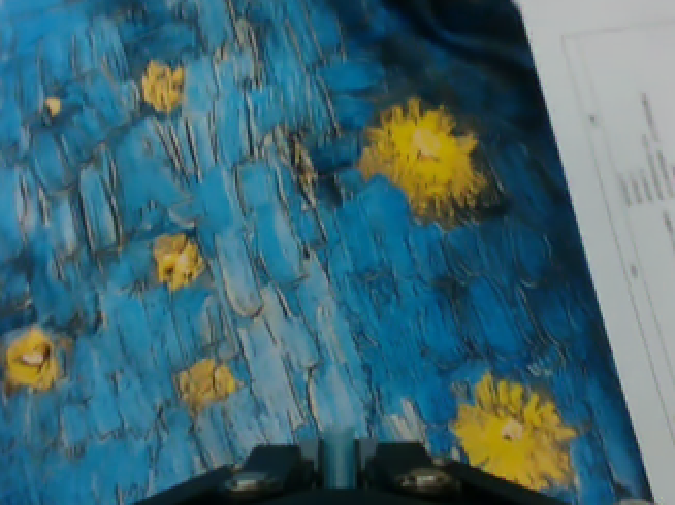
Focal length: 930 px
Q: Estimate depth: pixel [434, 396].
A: ~0.384 meters
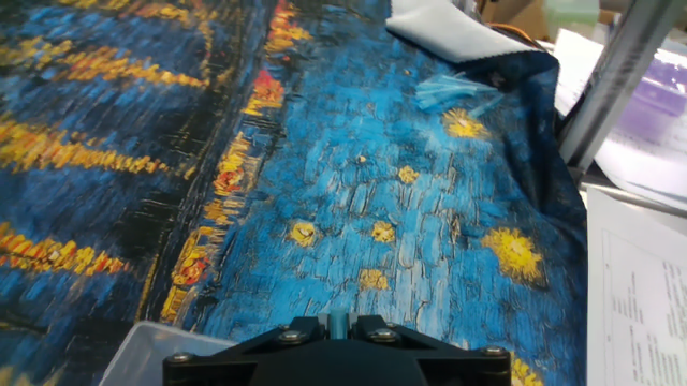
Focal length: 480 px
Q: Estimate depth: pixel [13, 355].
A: ~0.323 meters
